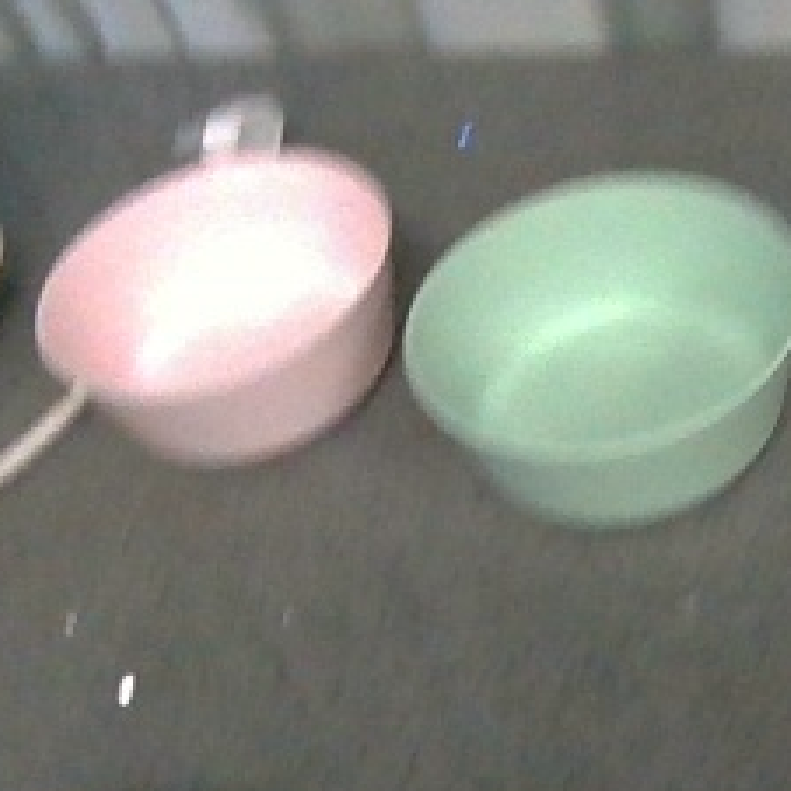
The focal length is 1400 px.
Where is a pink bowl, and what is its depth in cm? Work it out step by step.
Position in the image: (222, 309)
Edge pixels: (39, 315), (389, 303)
Span in the image = √((389 − 39)² + (315 − 303)²) = 350 px
Real span ≈ 11.5 cm
Distance = focal length × real span ÷ span in the image = 1400 × 11.5 ÷ 350 = 46.0 cm
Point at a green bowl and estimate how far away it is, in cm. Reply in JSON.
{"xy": [603, 341], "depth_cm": 45.4}
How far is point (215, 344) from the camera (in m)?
0.483
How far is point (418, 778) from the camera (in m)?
0.364
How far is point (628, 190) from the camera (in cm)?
44.1
